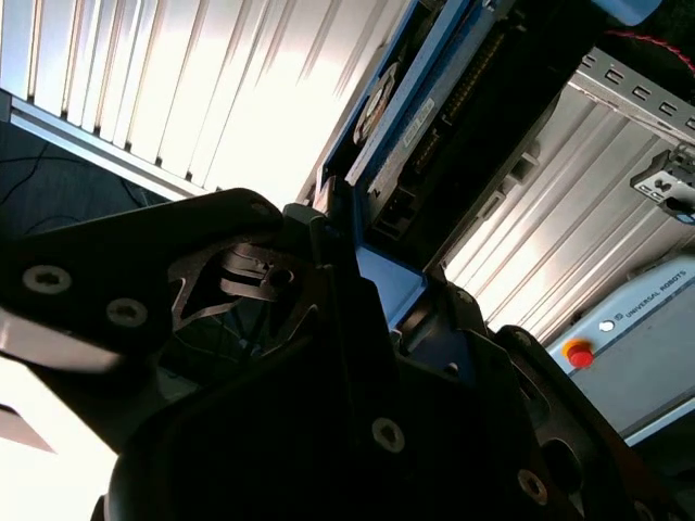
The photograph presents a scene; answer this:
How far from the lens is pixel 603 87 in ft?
0.91

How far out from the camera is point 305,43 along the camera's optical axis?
1.441 feet

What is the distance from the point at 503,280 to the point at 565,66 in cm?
47.4

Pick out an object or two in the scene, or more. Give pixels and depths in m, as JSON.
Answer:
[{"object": "disk", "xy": [418, 121], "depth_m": 0.134}]

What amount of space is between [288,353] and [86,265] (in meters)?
0.04

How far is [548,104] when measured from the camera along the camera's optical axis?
0.390 feet

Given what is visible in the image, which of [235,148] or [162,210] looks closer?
[162,210]

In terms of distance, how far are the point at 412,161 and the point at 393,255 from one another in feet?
0.10

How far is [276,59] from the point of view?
44.9 cm

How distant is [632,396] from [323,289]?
0.68 metres

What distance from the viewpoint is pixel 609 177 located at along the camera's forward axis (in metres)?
0.48

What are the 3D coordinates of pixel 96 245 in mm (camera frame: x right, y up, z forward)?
(-45, 2, 77)

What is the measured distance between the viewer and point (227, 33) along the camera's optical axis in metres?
0.44

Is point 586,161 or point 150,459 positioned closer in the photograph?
point 150,459

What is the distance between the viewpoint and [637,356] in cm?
56.0

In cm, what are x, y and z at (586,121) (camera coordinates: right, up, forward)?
(25.4, 14.5, 44.9)

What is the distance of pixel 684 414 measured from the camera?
1.970ft

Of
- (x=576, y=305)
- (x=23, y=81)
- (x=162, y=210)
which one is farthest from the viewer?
(x=576, y=305)
